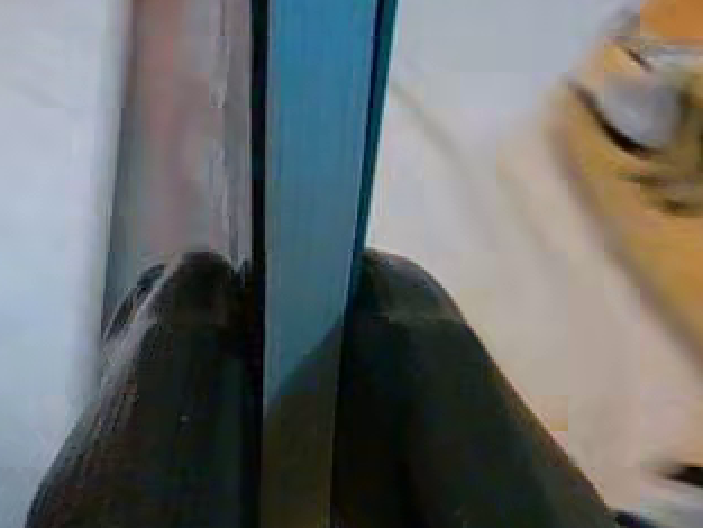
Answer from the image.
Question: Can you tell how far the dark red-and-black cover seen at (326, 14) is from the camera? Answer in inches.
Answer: 2.8

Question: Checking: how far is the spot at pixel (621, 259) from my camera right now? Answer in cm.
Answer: 35.4

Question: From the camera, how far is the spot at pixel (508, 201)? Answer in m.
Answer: 0.400

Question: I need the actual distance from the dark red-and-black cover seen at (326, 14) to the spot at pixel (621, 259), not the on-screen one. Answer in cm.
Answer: 30.2

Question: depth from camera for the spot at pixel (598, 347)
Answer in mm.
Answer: 326

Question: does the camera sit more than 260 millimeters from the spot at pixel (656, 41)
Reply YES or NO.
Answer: YES

